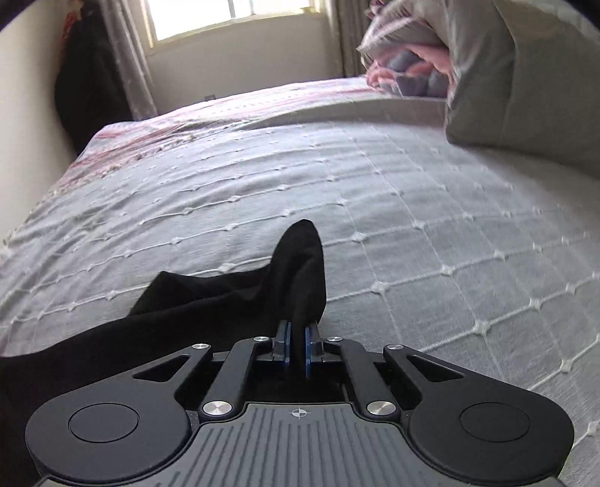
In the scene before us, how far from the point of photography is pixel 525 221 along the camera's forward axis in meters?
0.282

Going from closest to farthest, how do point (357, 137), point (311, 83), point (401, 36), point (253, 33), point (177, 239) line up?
1. point (177, 239)
2. point (357, 137)
3. point (401, 36)
4. point (311, 83)
5. point (253, 33)

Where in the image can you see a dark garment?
[86, 82]

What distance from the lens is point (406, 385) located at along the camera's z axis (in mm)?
72

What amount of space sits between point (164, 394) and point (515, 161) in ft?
2.041

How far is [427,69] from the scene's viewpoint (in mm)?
594

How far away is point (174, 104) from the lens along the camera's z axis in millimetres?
1805

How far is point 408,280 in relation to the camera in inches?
9.52

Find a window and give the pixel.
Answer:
[233,18]

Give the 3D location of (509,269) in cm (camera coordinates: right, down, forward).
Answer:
(21.5, 1.1, 23.1)

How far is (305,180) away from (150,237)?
23.2 centimetres

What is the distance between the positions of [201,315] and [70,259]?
12.68 inches

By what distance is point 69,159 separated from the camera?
1.365m

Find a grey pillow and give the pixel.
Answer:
(525,86)

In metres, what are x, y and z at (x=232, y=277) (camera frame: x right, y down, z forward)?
(-0.062, 0.016, 0.244)

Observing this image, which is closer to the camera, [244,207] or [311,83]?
[244,207]

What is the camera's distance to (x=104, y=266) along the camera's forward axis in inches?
12.03

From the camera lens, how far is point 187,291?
0.231 meters

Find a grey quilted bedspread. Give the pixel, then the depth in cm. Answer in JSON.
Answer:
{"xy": [431, 262], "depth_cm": 25.4}

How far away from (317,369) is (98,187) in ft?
2.349

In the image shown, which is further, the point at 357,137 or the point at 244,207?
the point at 357,137
